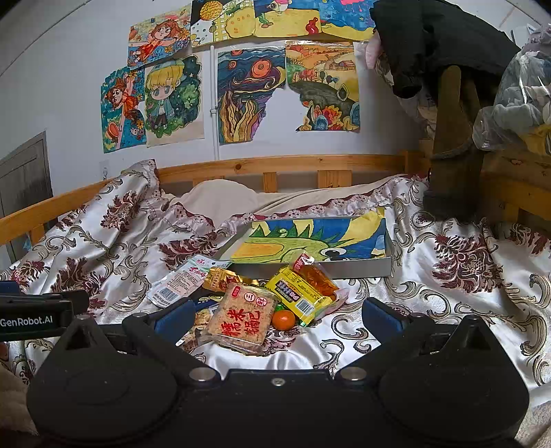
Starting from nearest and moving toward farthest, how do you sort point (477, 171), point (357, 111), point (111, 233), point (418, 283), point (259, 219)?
1. point (418, 283)
2. point (477, 171)
3. point (111, 233)
4. point (259, 219)
5. point (357, 111)

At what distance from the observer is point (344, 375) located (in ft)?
0.181

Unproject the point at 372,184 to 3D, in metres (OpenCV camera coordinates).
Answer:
(0.306, -0.176, 0.795)

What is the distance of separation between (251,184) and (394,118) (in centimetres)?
59.8

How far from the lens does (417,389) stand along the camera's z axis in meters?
0.044

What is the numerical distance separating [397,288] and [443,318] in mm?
111

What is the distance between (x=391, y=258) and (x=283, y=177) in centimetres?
57.3

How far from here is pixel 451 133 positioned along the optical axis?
1.415ft

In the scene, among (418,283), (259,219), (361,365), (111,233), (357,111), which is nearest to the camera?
(361,365)

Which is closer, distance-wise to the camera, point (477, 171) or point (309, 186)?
point (477, 171)

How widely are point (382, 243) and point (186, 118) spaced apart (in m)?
0.827

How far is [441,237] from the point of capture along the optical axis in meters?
0.466

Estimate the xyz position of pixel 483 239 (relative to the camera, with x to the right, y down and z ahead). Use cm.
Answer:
(39.8, 0.3, 38.5)

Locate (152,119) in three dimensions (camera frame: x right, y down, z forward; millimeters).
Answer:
(-511, -481, 873)

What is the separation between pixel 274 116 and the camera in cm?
86.5

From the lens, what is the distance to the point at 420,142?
81.3 centimetres

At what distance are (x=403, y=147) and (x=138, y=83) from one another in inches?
43.54

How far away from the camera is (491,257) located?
334 mm

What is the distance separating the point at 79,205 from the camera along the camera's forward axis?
602 mm

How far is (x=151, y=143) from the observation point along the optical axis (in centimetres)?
90.8

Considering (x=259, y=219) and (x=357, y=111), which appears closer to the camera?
(x=259, y=219)

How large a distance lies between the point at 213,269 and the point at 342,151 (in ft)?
2.246

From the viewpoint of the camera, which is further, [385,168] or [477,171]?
[385,168]
